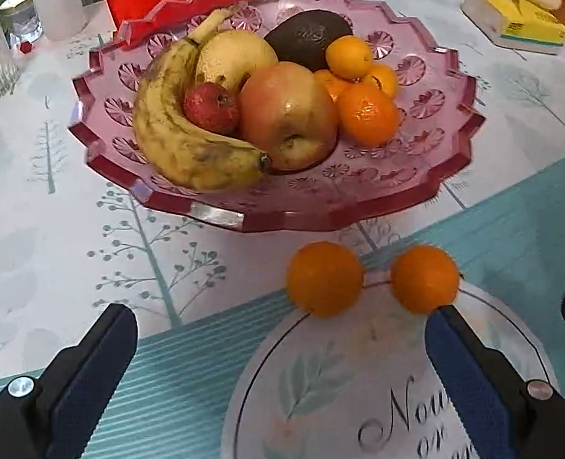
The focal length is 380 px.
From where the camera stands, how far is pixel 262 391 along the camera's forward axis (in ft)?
0.607

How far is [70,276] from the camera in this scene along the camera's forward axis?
0.214m

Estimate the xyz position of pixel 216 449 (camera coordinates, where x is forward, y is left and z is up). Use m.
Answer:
(0.167, 0.032, -0.112)

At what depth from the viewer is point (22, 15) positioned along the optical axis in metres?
0.350

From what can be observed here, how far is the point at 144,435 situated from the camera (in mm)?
167

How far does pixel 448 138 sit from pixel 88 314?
0.785 feet

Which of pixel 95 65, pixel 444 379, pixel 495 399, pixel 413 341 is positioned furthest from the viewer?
pixel 95 65

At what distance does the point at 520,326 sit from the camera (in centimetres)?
20.3

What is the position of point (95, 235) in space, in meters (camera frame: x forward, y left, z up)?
(0.231, 0.124, -0.005)

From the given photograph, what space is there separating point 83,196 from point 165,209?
0.128 metres

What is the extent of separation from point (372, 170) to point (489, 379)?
17.3 cm

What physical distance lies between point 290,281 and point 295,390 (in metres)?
0.058

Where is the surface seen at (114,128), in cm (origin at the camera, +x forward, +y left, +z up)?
(21.6, 10.6, 6.3)

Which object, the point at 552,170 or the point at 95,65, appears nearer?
the point at 95,65

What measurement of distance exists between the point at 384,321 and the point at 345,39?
190 mm

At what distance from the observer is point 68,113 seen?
11.74 inches

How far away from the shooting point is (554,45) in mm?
391

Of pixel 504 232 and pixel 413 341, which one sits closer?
pixel 413 341

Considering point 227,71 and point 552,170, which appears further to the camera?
point 552,170

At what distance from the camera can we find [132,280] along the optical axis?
0.707 feet

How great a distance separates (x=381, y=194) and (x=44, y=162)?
0.262 meters

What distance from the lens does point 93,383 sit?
82mm

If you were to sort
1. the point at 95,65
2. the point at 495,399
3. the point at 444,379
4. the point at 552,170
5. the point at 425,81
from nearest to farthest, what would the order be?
the point at 495,399, the point at 444,379, the point at 95,65, the point at 425,81, the point at 552,170
